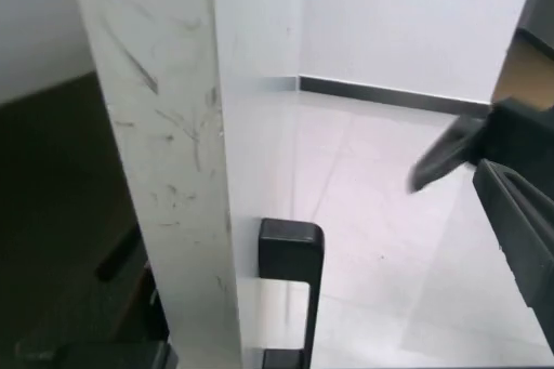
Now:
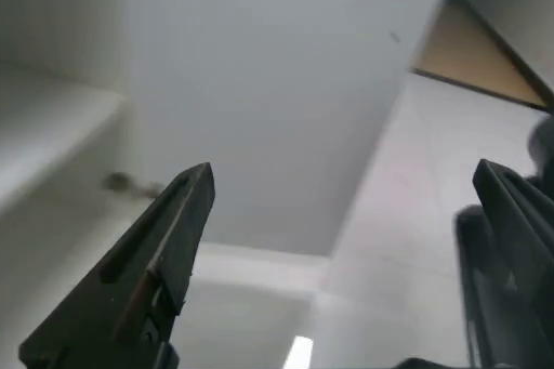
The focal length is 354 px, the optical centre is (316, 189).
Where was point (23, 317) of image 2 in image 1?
out of view
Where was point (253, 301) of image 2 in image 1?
out of view
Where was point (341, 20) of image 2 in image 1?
hidden
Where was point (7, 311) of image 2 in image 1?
out of view
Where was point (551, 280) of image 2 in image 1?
on the gripper
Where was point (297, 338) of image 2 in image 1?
out of view
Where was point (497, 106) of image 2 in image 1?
out of view
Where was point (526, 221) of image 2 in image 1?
on the gripper
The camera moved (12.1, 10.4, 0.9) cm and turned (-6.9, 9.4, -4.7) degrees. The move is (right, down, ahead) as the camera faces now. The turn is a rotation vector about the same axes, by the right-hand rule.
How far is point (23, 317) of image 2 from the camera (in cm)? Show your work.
Match in image 1: out of view, so can't triangulate
Depth ≈ 52.0 cm
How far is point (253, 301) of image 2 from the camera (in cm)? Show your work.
Match in image 1: out of view, so can't triangulate
Depth ≈ 70.4 cm
